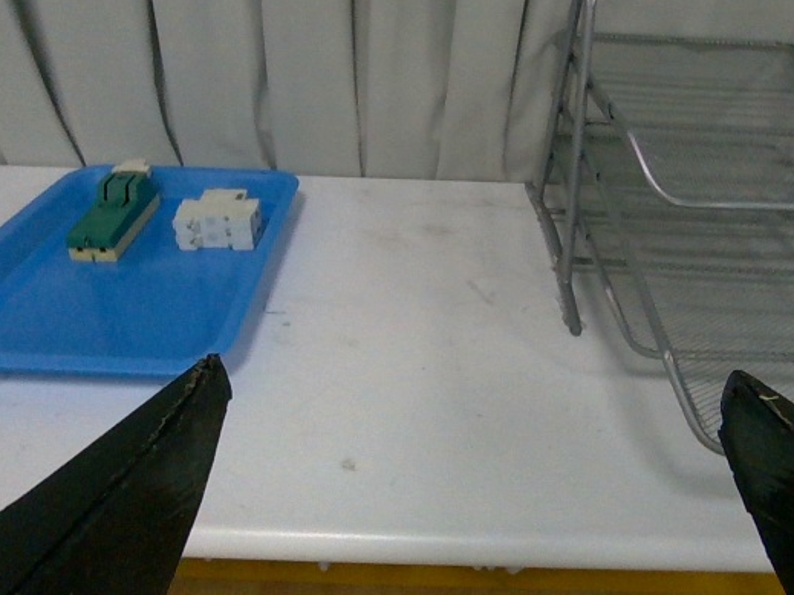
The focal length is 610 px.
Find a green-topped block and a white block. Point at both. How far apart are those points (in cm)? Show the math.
Green-topped block: at (112, 213), depth ≈ 61.4 cm
White block: at (218, 221), depth ≈ 59.5 cm
Offset across the image ≈ 11.4 cm
Depth offset = 61.4 - 59.5 = 1.9 cm
Straight-line distance = sqrt(offset across the image^2 + depth offset^2) = sqrt(11.4^2 + 1.9^2) = 11.6 cm
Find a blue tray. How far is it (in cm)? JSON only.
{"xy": [13, 320], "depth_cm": 51.0}
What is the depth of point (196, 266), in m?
0.582
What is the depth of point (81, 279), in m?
0.560
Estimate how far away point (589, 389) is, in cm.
46.1
